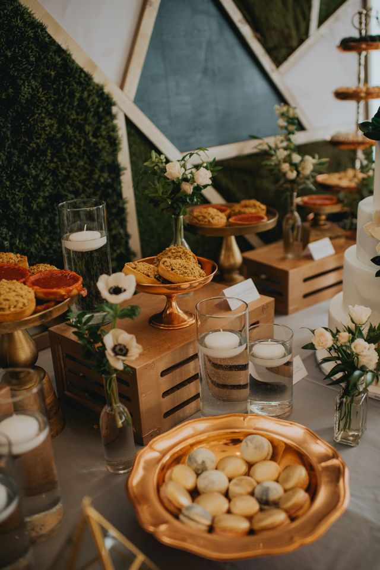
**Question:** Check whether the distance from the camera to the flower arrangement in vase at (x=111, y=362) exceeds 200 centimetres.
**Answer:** no

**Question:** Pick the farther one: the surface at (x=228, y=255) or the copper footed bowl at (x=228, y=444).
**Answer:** the surface at (x=228, y=255)

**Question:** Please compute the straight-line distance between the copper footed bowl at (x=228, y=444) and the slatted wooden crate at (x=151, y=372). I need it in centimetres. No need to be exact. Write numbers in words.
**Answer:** twenty centimetres

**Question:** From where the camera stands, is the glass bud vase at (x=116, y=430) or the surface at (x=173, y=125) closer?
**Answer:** the glass bud vase at (x=116, y=430)

